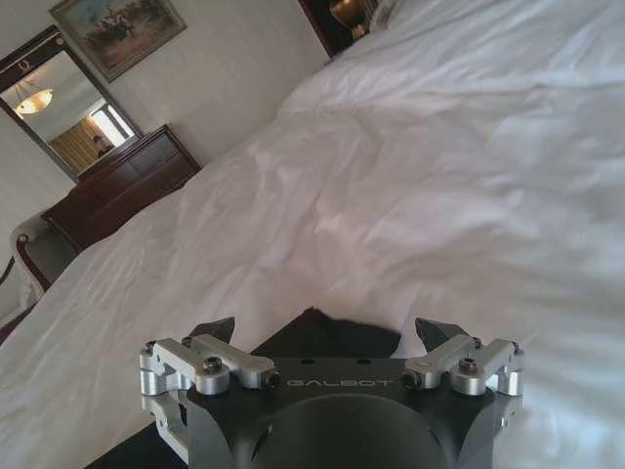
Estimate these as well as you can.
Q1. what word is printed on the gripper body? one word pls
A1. GALBOT

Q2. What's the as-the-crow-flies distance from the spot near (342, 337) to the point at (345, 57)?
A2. 49.6 in

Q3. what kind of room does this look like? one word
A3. Bedroom

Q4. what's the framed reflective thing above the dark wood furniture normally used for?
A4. It's a mirror, used for seeing your own reflection.

